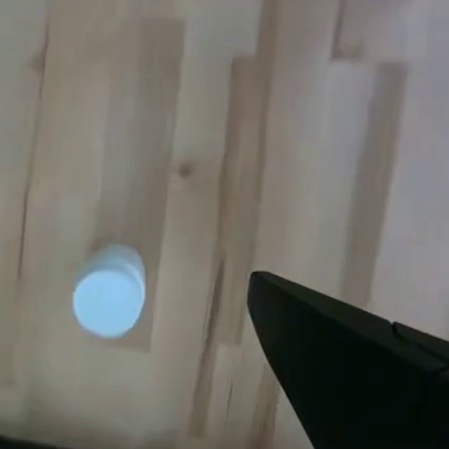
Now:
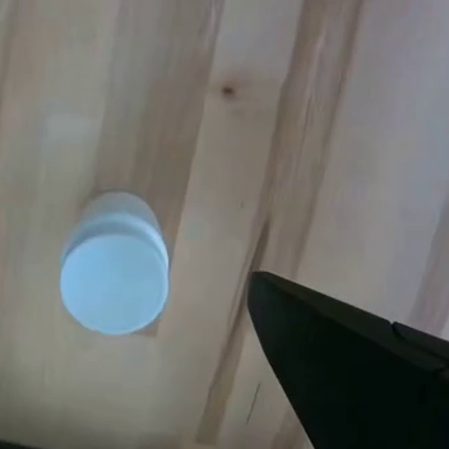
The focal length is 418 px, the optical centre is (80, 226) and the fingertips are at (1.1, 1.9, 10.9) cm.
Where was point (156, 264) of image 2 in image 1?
[135, 293]
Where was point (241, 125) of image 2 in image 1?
[196, 194]
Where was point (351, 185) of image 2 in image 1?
[278, 231]
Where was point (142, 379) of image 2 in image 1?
[141, 385]
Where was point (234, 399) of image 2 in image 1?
[214, 399]
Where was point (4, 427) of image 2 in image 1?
[38, 432]
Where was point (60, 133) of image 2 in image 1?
[70, 206]
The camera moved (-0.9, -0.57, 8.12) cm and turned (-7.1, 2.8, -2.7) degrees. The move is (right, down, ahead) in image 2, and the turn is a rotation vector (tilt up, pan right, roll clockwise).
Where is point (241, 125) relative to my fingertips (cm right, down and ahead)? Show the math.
Match in image 1: (196, 194)
Lens distortion: small
With the camera's turn undone = (196, 194) rotated by (7.1, -2.8, 2.7) degrees = (179, 147)
Disparity in x = 179 − 241 = -62 px
Pixels from centre = 179 − 80 = 99 px
Depth = (focal length × move right − pixels from centre × move ahead) / disparity = (418 × (-0.9) − 99 × 8.12) / (-62) = (-376.2 − 803.88) / (-62) = -1180.08 / (-62) = 19.0 cm
Right of the camera = (x − centre x) × depth / focal length = (241 − 80) × 19.0 / 418 = 7.3 cm
Down from the camera = (y − centre y) × depth / focal length = (125 − 226) × 19.0 / 418 = -4.6 cm
Offset = (right, down, depth) − fingertips = (7.3, -4.6, 19.0) − (1.1, 1.9, 10.9) = (6.2, -6.5, 8.1) cm
Between the fingers? no
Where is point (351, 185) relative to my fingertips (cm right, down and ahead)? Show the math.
Match in image 1: (278, 231)
Lens distortion: small
With the camera's turn undone = (278, 231) rotated by (7.1, -2.8, 2.7) degrees = (255, 188)
Disparity in x = 255 − 351 = -96 px
Pixels from centre = 255 − 80 = 175 px
Depth = (focal length × move right − pixels from centre × move ahead) / disparity = (418 × (-0.9) − 175 × 8.12) / (-96) = (-376.2 − 1421) / (-96) = -1797.2 / (-96) = 18.7 cm
Right of the camera ≈ 12.3 cm
Down from the camera ≈ -1.9 cm
Offset = (right, down, depth) − fingertips = (12.3, -1.9, 18.7) − (1.1, 1.9, 10.9) = (11.2, -3.8, 7.8) cm
Between the fingers? no
